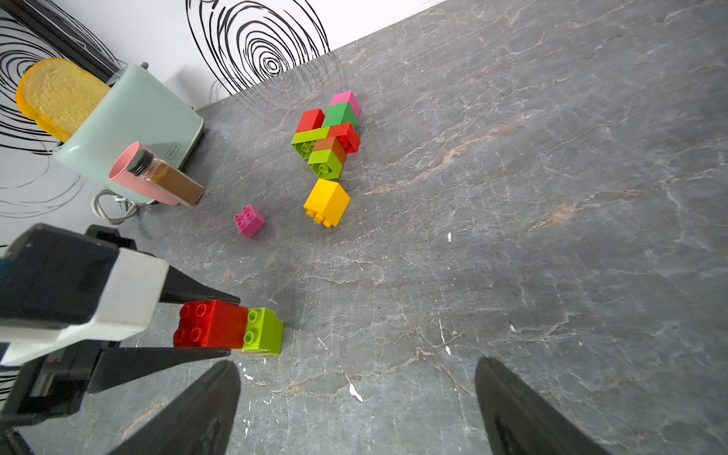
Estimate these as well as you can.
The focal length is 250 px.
the yellow brick located at <327, 201> vs the small pink studded plastic brick located at <248, 222> farther:
small pink studded plastic brick
the yellow brick located at <327, 201> span across (cm):
4
